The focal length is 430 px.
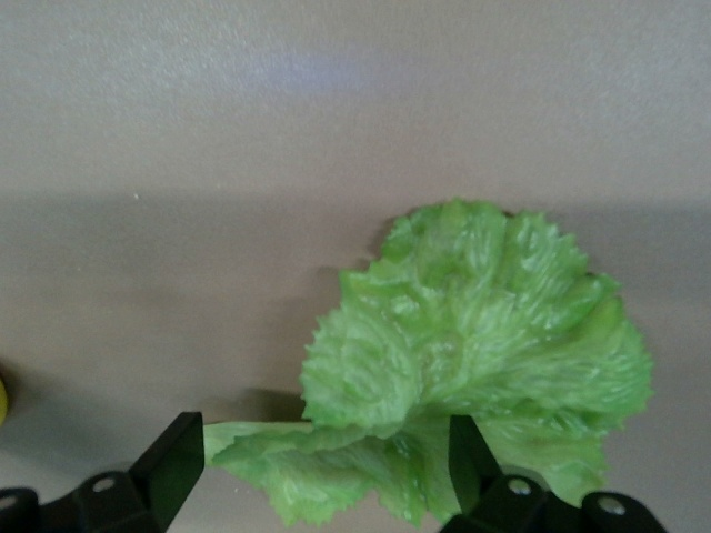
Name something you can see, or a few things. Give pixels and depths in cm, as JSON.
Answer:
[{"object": "ruffled green lettuce leaf", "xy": [467, 355], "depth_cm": 14.5}]

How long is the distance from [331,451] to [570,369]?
3.56 inches

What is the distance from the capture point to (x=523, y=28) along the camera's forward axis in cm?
12.6

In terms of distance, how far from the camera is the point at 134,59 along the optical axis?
0.139 m

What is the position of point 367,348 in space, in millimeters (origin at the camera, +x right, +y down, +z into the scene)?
(3, 26, 139)

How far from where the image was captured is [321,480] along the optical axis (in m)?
0.166

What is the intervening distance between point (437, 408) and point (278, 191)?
0.094 meters

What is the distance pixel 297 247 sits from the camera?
0.495ft

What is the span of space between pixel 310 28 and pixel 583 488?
17.6 cm

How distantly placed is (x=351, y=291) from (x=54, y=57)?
0.410ft

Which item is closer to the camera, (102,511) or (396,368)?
(102,511)

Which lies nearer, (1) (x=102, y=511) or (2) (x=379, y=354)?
(1) (x=102, y=511)

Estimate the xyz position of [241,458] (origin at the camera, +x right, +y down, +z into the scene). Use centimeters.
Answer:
(-4.5, 7.3, 16.5)

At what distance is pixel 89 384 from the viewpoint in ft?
0.575

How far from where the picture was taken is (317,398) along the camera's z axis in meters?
0.127

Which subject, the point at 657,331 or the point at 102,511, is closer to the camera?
the point at 102,511

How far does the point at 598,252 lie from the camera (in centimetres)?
14.2

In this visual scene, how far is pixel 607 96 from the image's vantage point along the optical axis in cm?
12.9
